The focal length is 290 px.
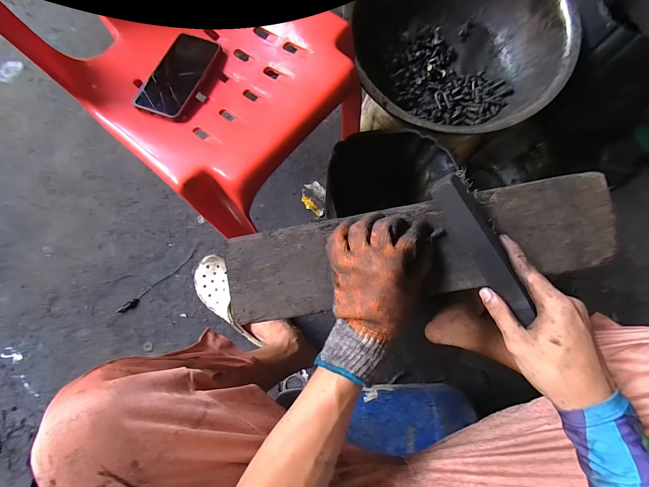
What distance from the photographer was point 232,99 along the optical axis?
0.47 metres

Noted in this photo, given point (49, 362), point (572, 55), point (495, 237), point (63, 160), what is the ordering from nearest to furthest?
point (495, 237) < point (572, 55) < point (49, 362) < point (63, 160)

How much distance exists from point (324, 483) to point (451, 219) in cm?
30.6

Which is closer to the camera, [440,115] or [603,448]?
[603,448]

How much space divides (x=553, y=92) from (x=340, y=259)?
0.55 meters

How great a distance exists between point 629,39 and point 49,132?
4.651 ft

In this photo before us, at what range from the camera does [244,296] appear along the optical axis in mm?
384

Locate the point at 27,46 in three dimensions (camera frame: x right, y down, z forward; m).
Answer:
(-0.389, -0.258, 0.380)

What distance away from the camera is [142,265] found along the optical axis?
773 millimetres

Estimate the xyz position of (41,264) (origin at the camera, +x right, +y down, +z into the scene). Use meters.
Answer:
(-0.759, 0.056, 0.777)

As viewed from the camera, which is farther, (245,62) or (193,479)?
(245,62)

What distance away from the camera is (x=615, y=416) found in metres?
0.24

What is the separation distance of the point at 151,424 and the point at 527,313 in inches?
15.56

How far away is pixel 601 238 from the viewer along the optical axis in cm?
35.4

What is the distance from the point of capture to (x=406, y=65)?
674 mm

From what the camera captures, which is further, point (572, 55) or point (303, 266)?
point (572, 55)

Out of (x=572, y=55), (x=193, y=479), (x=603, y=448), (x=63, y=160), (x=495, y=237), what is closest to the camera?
(x=603, y=448)

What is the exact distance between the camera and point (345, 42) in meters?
0.47

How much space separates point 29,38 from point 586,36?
95.0 cm

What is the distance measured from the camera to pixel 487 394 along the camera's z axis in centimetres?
68.0

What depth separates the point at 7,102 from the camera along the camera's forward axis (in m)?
0.88

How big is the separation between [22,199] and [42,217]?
0.08 meters

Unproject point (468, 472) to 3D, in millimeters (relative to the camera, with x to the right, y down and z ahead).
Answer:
(171, 272, 344)
